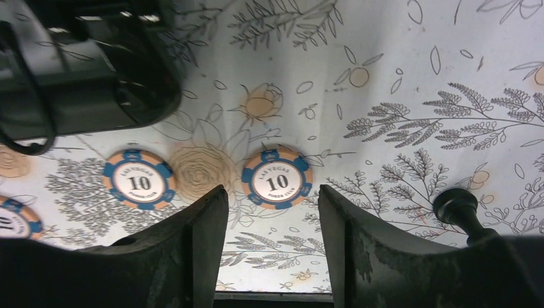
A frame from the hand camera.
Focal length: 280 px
The distance between the lens and the small black peg @ (459, 208) is 15.8 cm.
The depth gap between point (486, 36) and the farther point (283, 255) is 7.1 cm.
Measured from the camera, point (20, 206) is 16.3 cm away.
